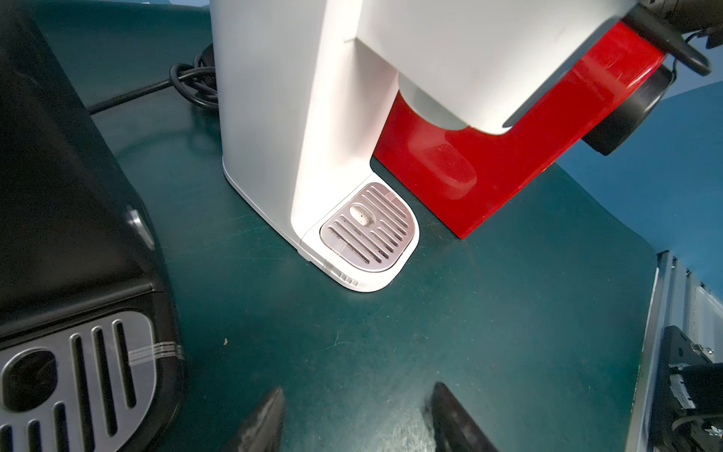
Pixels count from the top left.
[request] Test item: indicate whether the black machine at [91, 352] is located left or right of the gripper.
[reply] Left, I think.
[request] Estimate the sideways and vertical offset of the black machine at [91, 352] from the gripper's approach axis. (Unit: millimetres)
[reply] The gripper should go 145 millimetres to the left and 28 millimetres down.
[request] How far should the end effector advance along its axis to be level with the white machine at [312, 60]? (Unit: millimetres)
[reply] Something like 82 millimetres.
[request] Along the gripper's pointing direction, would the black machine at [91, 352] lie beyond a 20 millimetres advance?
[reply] yep
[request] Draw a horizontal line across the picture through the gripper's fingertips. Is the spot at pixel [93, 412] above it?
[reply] Nope.
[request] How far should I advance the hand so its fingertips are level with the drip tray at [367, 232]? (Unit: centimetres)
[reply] Estimated 14.0 centimetres.
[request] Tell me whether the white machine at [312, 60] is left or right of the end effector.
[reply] Pretty sure it's left.
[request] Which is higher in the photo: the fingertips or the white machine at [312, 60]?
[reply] In the photo, the white machine at [312, 60] appears higher than the fingertips.
